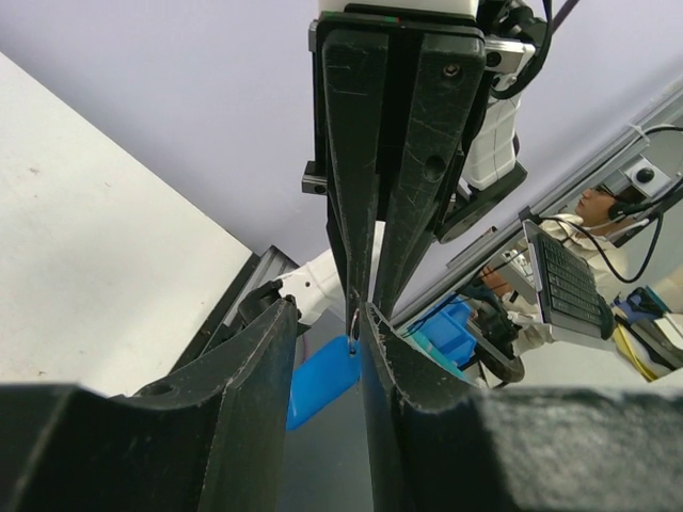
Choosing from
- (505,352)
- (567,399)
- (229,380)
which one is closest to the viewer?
(567,399)

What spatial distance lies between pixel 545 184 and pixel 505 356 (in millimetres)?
890

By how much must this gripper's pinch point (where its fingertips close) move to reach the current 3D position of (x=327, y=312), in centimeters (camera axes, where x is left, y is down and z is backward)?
(2.0, 8.6, -70.1)

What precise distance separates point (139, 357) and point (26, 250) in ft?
0.61

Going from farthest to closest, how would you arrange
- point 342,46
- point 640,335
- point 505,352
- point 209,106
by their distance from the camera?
point 640,335, point 505,352, point 209,106, point 342,46

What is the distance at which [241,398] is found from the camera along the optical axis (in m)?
0.07

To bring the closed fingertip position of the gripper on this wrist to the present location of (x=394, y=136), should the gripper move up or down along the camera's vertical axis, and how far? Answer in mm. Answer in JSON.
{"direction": "up", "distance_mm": 68}

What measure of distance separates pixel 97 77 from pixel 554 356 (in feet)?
9.03

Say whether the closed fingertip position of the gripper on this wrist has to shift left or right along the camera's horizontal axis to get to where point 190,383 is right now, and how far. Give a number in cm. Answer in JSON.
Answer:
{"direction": "left", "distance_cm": 2.2}

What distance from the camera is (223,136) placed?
2.483 ft

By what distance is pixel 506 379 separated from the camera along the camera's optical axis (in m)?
1.64

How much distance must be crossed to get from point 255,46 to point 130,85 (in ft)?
0.80

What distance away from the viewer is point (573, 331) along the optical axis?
0.70m

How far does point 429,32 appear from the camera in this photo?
144mm

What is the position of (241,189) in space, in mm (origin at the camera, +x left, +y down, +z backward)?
(186, -136, -801)

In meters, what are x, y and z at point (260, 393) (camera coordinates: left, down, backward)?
(0.016, 0.028, -0.088)

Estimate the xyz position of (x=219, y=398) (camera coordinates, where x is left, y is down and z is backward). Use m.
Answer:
(0.019, 0.022, -0.067)

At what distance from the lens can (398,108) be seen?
6.47 inches

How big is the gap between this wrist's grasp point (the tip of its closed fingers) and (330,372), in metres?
0.03

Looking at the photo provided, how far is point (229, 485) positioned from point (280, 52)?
720mm

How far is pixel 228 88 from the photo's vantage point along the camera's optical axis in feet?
2.35

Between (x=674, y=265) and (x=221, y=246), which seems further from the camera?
(x=674, y=265)

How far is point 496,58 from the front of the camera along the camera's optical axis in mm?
156

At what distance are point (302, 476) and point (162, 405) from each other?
56.8 cm

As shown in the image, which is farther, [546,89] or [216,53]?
[216,53]

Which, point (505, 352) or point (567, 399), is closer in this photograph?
point (567, 399)

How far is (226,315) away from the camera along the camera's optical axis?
25.92 inches
